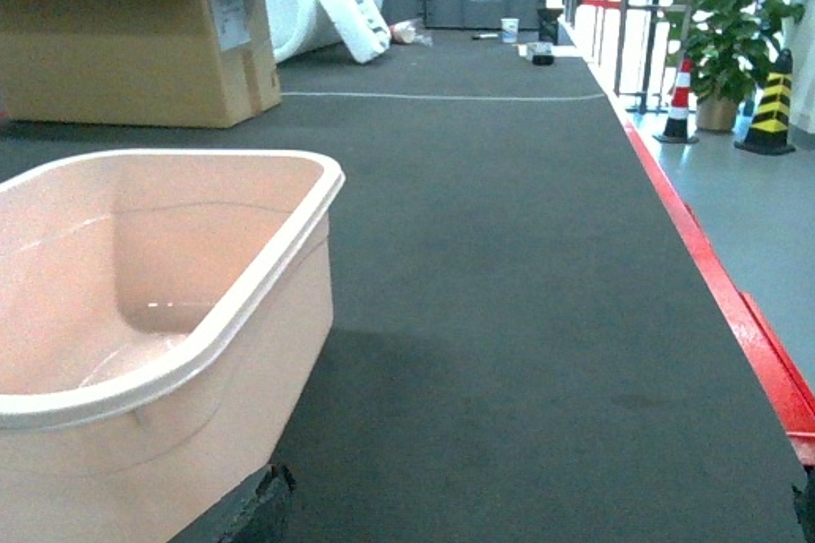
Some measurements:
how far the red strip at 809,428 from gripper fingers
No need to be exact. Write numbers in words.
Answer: Four hundred twenty-one millimetres.
